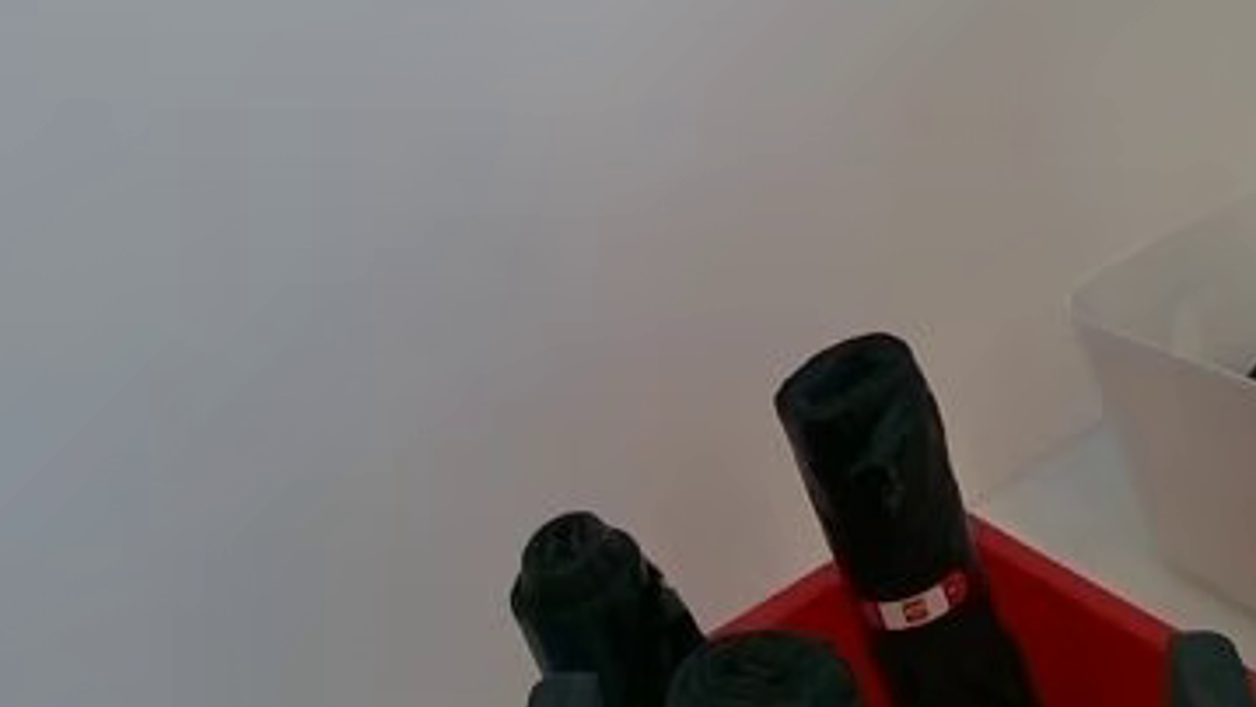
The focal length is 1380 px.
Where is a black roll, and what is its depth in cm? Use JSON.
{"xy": [858, 407], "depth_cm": 39.3}
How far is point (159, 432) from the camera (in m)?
0.461
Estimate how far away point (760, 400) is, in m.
0.572
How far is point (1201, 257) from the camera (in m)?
0.568
